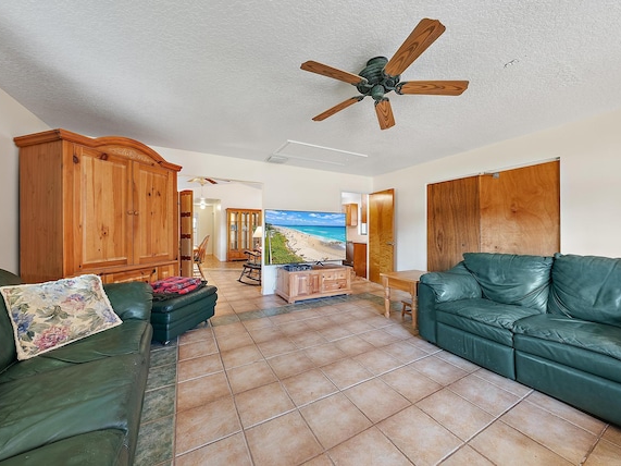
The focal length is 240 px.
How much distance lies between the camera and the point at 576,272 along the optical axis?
214cm

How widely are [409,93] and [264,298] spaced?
3.63m

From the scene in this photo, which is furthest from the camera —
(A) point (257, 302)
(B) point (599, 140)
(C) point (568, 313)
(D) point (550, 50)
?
(A) point (257, 302)

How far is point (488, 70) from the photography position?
1858 mm

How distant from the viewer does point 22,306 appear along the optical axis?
1469 millimetres

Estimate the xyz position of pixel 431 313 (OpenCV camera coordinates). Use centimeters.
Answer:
(125, 82, 249)

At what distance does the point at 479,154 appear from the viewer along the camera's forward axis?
3.63 meters

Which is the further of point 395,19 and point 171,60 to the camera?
point 171,60

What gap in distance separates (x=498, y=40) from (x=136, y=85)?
277 centimetres

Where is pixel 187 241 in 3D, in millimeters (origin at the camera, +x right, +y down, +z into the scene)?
(-2229, 149, 4490)

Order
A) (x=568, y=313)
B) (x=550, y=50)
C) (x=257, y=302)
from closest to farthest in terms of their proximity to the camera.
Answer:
(x=550, y=50), (x=568, y=313), (x=257, y=302)

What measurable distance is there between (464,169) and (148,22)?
13.6 feet

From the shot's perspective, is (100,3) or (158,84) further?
(158,84)

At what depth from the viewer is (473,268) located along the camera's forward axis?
9.13ft

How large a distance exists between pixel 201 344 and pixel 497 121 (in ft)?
13.4

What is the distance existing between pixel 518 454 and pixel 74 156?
3.93m

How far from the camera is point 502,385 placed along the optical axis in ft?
6.11

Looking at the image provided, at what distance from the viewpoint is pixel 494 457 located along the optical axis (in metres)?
1.27

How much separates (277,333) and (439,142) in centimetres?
333

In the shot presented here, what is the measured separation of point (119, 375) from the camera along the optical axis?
121 centimetres

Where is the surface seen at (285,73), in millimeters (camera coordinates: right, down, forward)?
(-193, -1256, 1928)

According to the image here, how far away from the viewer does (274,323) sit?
313 centimetres

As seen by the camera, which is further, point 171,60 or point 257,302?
point 257,302
